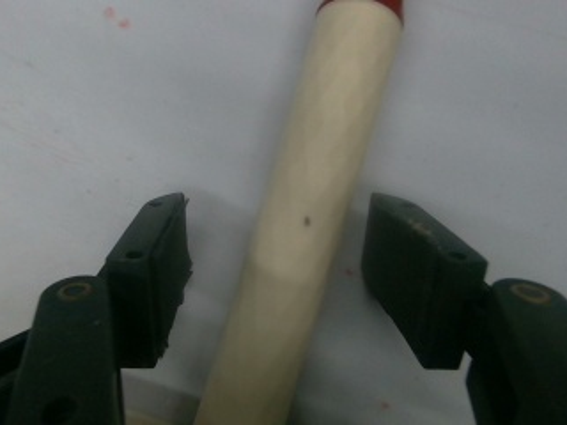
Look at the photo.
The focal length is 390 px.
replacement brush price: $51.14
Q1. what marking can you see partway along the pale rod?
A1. a small dark spot

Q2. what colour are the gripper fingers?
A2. they're a dark, blackish colour.

Q3. How far is the handle at 305,220 located from the surface at 236,197 in centimetres? Tell me briefly.
A3. About 2.6 centimeters apart.

Q4. How far away from the viewer does the surface at 341,103 sit in centimetres? Tell me briefly.
A4. I'd say 10.5 centimeters.

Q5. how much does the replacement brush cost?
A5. the replacement brush costs $51.14.

Q6. If I'm looking through this camera, how far away is the surface at 98,179 in centimetres? Tell me briefly.
A6. About 11.1 centimeters from the camera.

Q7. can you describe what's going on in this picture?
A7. a pale cylindrical rod or handle lies at a slant on a whitish surface, with a bit of red at its top end. two dark gripper fingers sit on either side of it, open and not touching it. the surface has a few small reddish marks on it.

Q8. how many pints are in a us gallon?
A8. there are 8 pints in a us gallon.

Q9. How far into the scene is the handle at 305,220, counting from the camera in centimetres? Tell me briefly.
A9. It's about 9.8 centimeters away.

